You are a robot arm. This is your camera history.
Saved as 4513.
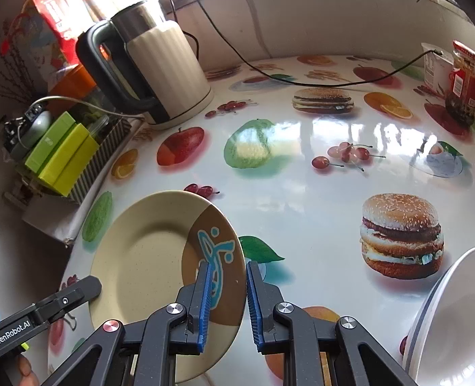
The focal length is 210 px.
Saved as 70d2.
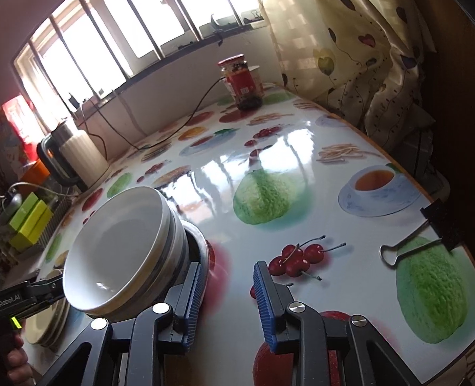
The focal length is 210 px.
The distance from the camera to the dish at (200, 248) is 15.6 cm.
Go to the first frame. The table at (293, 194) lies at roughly 19.8 cm from the camera.
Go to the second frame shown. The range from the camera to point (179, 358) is 12.4 cm.
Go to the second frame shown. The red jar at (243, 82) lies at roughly 42.9 cm from the camera.
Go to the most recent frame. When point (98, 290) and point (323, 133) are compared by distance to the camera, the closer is point (98, 290).
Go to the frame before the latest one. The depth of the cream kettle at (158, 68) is 26.4 cm.
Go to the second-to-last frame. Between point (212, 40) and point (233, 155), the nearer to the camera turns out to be point (233, 155).
